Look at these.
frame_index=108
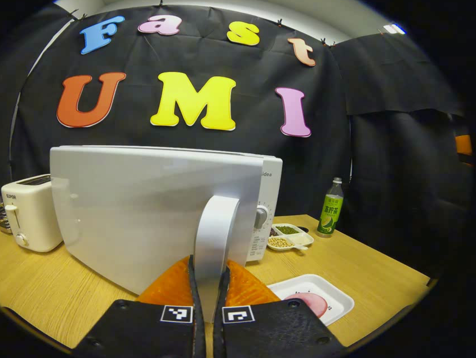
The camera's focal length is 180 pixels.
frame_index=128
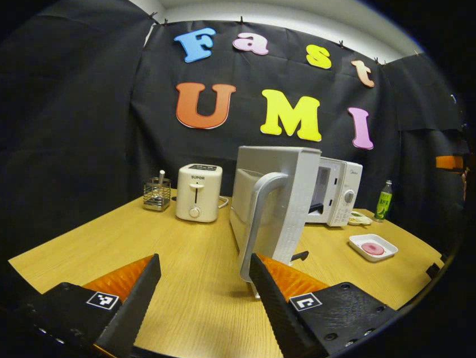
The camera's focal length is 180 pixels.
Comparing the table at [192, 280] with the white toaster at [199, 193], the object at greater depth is the white toaster.
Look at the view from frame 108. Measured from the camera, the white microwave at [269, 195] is 33.3 cm away.
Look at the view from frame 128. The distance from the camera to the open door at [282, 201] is 19.5 cm.
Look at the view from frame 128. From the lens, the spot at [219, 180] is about 50.4 cm away.
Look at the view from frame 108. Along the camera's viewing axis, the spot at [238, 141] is 75.0 cm out.
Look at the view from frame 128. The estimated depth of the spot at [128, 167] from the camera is 83.1 cm.
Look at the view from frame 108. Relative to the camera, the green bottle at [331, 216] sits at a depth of 49.8 cm.
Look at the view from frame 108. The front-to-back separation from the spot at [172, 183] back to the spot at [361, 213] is 70.8 cm.
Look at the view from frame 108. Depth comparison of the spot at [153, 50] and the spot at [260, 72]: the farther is the spot at [260, 72].
